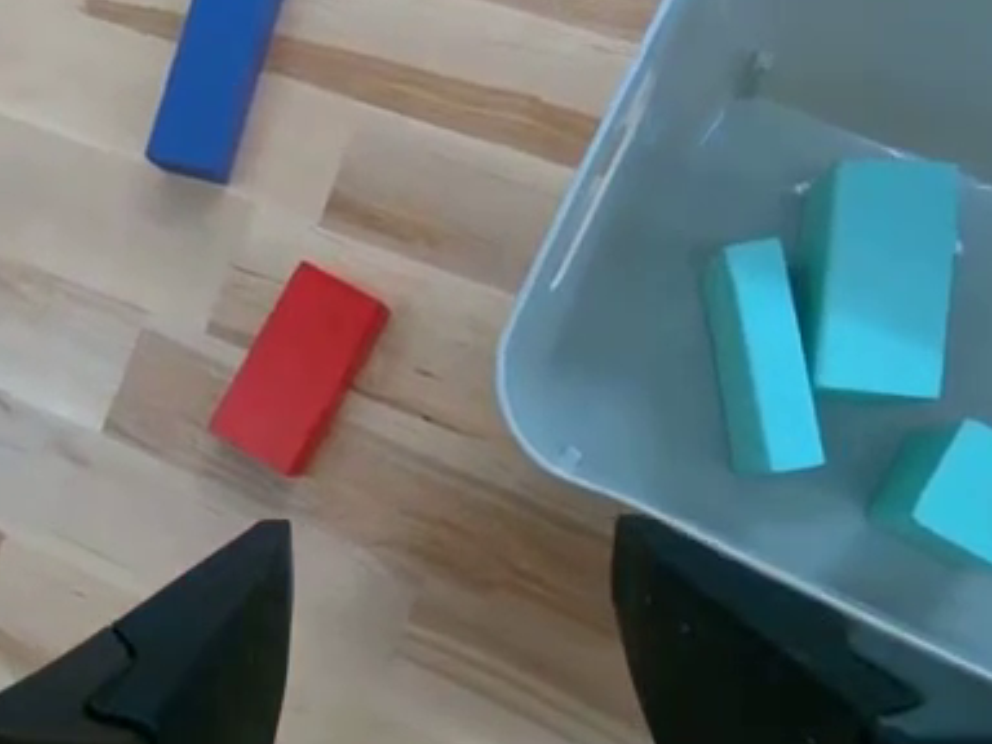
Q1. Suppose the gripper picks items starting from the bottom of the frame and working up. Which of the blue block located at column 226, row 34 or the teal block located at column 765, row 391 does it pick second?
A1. The blue block.

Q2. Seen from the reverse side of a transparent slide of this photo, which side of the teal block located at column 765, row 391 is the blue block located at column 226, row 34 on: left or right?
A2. Right.

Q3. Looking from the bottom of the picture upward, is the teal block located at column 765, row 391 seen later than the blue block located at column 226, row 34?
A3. No.

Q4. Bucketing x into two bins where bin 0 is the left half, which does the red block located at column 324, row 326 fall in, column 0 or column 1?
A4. Column 0.

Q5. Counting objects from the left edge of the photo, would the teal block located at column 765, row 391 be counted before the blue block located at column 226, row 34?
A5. No.

